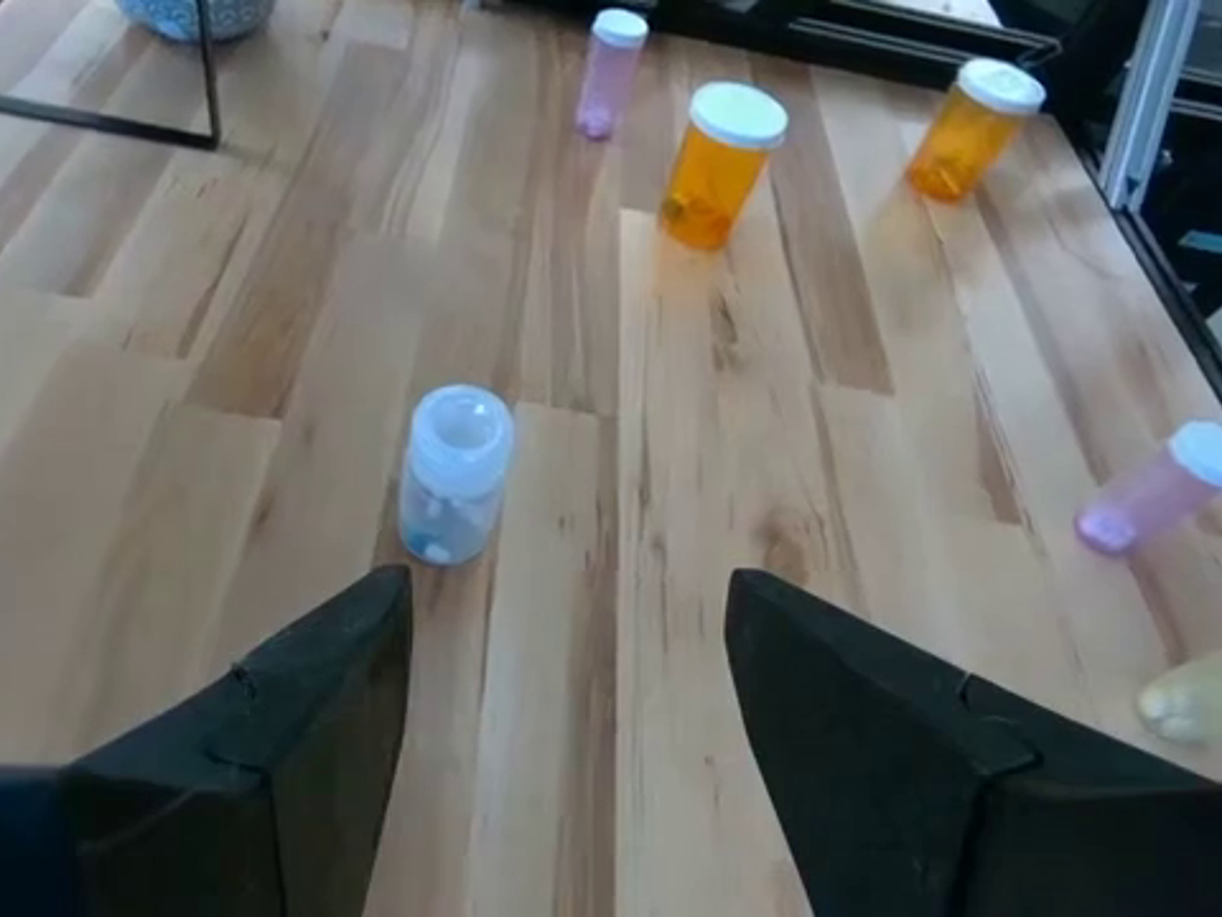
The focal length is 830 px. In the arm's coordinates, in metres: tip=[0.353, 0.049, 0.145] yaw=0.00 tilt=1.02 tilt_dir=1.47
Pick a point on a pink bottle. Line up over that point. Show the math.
Pink bottle: at (607, 72)
Where the gripper would land: (458, 883)
Error right in the picture ≈ 0.062 m
Error up in the picture ≈ 0.389 m
Picture right, in the arm's axes = (cos(yaw), sin(yaw)) = (cos(0.00), sin(0.00)) = (1.000, 0.000)
Picture up, in the arm's axes = (-sin(yaw), cos(yaw)) = (0.000, 1.000)
Move = error right · picture right + error up · picture up = 0.062 · (1.000, 0.000) + 0.389 · (0.000, 1.000) = (0.062, 0.389) m
New position = tip + move = (0.353, 0.049) + (0.062, 0.389) = (0.415, 0.438) m
Distance to move = √(0.062² + 0.389²) = 0.394 m
Already lined up (within 0.02 m)? 0.394 ≥ 0.02, so no
